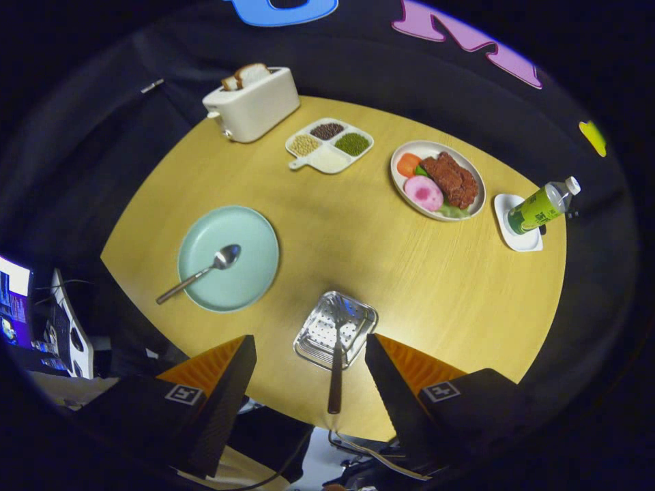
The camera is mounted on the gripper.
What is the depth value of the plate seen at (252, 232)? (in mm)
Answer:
381 mm
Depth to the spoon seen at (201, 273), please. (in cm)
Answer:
35.0 cm
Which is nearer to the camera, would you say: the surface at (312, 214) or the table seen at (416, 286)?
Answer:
the table seen at (416, 286)
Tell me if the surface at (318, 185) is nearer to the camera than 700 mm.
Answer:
yes
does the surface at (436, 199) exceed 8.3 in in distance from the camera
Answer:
yes
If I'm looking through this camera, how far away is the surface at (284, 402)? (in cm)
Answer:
27.8 cm
